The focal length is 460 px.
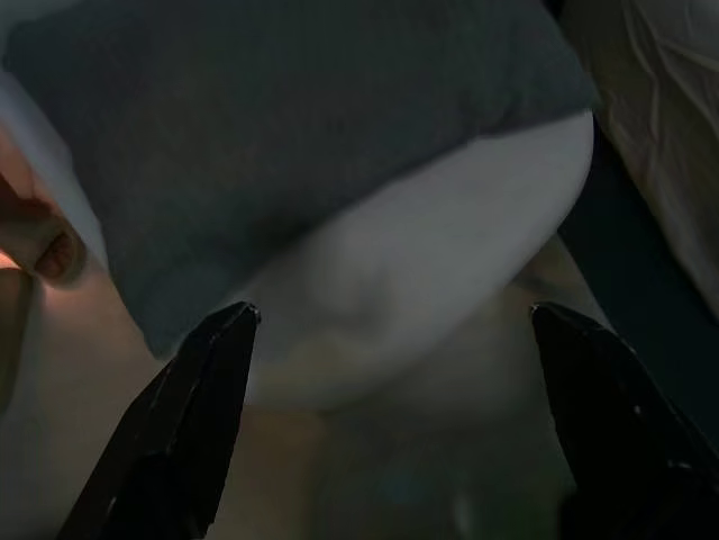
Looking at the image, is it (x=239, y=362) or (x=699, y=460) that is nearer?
(x=699, y=460)

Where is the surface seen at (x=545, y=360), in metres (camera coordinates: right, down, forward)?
(0.044, 0.022, 0.107)

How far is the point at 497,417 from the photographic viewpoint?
2.641ft

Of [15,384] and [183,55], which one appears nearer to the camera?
[183,55]

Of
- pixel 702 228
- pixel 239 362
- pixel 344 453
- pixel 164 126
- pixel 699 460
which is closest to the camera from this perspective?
pixel 699 460

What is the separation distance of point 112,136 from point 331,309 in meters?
0.201

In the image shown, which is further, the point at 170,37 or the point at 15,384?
the point at 15,384

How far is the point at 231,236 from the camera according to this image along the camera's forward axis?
306 mm

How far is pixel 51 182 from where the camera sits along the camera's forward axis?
0.350 meters

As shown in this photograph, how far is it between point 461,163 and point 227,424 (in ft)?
1.150

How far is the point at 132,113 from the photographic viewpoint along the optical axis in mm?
291

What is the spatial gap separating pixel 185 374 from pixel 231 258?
0.248m

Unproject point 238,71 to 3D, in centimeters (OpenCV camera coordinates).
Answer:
(-8.0, -12.7, 29.4)

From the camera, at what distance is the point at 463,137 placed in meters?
0.359

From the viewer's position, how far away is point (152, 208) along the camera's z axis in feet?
0.968

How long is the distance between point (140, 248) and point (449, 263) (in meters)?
0.240

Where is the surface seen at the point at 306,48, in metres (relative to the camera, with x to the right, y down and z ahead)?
(-0.037, -0.146, 0.302)

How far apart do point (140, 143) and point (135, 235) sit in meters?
0.060

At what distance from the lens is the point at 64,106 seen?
31.2cm

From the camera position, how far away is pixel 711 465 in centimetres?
6.3

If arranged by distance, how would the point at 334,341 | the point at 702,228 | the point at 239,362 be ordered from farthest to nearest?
the point at 702,228 → the point at 334,341 → the point at 239,362

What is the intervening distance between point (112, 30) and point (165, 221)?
13.5 centimetres

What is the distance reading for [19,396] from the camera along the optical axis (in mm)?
815
